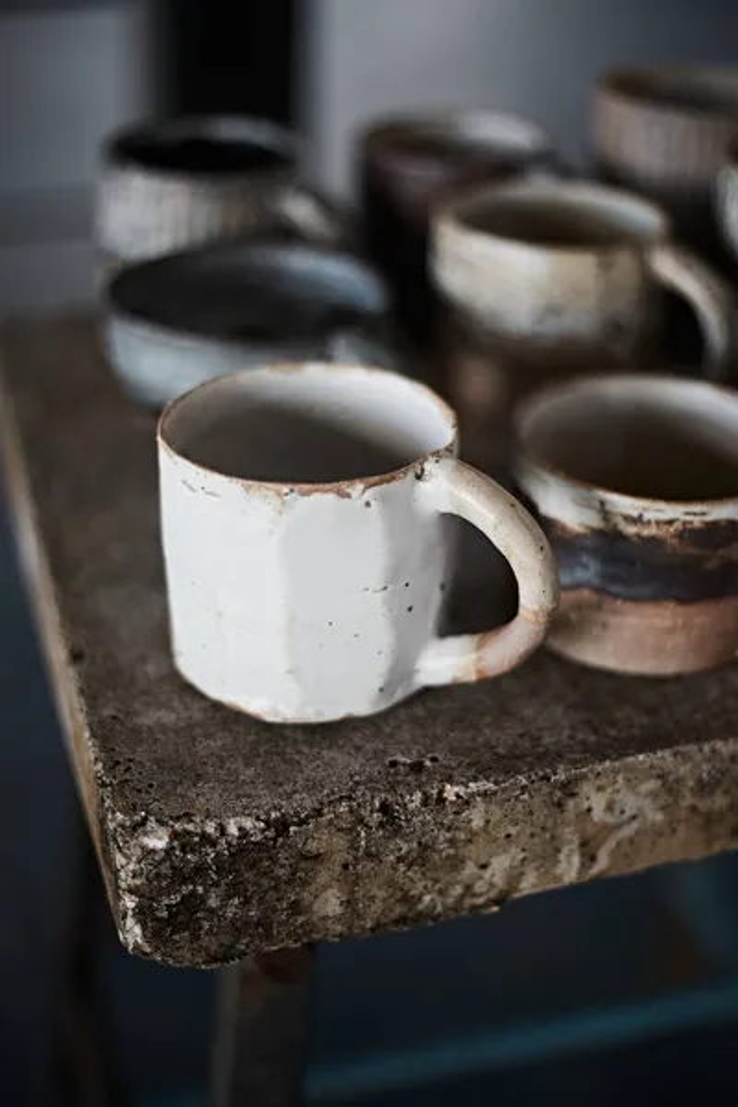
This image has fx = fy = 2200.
(1) which one closer to camera, the ceramic cup near [329, 541] or the dark brown ceramic cup near [203, 189]?
Solution: the ceramic cup
(2) Which has the lower depth value, the cup handle loop near [523, 561] or the point at [187, 189]?
Solution: the cup handle loop near [523, 561]
(3) What is the Euclidean distance between the mug interior near [307, 423] and the dark brown ceramic cup near [203, 189] (inches)?
Solution: 7.4 in
(4) If I'm looking through this camera, how far away is the mug interior near [307, 423] (inches)?
Solution: 27.0 in
(5) Work out how far the point at [416, 757] is from the camera's viewpoint. Report lengths in inches.
Solution: 25.6 in
